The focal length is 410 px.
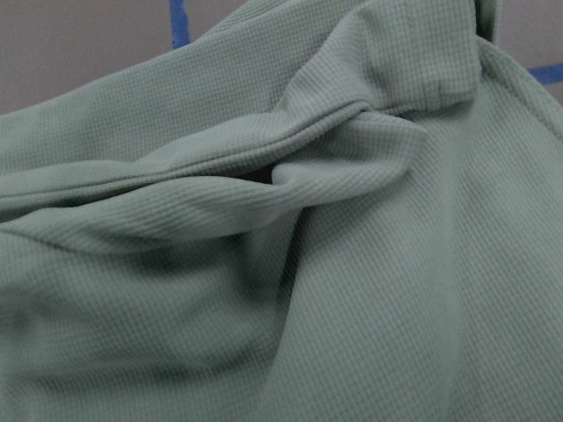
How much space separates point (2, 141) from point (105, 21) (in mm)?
91

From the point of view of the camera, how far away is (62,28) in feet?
0.791

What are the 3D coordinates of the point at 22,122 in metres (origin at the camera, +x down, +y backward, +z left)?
(-0.045, -0.210, 0.135)

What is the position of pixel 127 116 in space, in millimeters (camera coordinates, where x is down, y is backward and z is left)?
(-46, -202, 77)

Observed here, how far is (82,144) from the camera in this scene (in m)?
0.198

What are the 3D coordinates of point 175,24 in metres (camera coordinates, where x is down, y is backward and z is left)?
(-0.106, -0.232, 0.061)

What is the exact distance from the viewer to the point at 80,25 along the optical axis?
240mm

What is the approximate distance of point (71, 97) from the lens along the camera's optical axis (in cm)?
21.0

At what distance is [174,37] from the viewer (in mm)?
228

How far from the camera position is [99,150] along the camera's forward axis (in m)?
0.197

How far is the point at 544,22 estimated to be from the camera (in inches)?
8.27

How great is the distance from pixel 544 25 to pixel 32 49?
0.284 m

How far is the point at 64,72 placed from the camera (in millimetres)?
227

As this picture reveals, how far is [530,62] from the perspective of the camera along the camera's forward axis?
203mm
